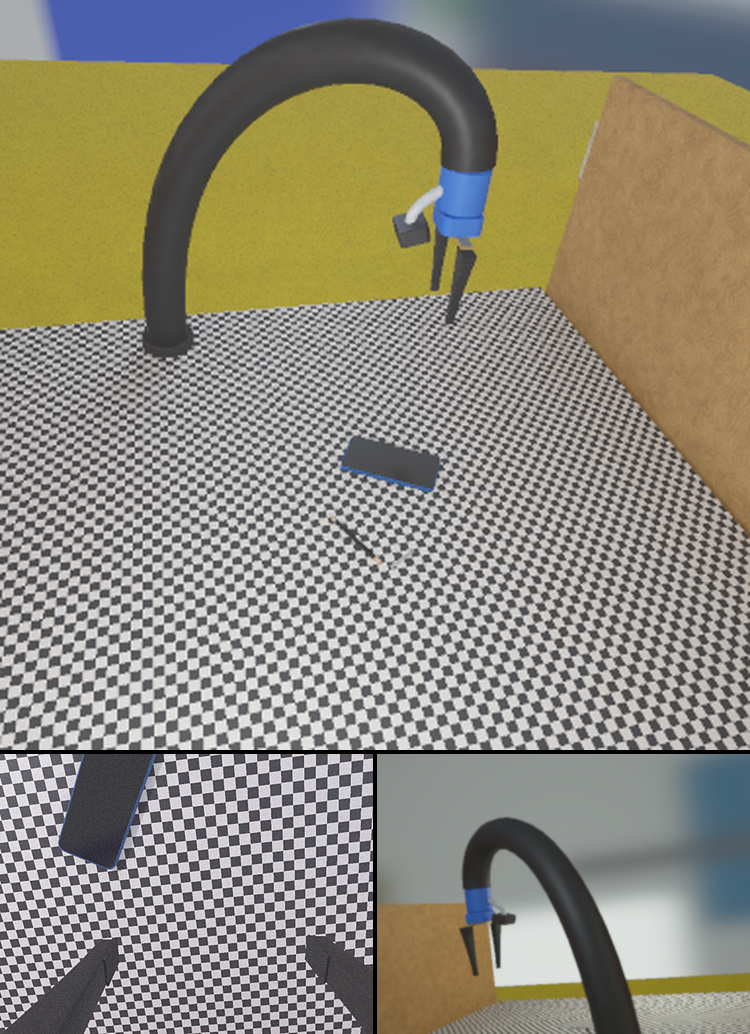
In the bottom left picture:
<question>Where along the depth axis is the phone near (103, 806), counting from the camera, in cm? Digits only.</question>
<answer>31.5</answer>
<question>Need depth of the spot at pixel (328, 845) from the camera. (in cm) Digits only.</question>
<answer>32.8</answer>
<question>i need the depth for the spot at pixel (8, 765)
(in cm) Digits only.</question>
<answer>31.4</answer>
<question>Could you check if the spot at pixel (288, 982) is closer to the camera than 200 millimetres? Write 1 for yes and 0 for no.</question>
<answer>0</answer>
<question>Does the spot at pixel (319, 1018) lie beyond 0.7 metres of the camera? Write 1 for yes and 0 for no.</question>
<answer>0</answer>
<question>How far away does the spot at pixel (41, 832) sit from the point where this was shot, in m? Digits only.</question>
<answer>0.334</answer>
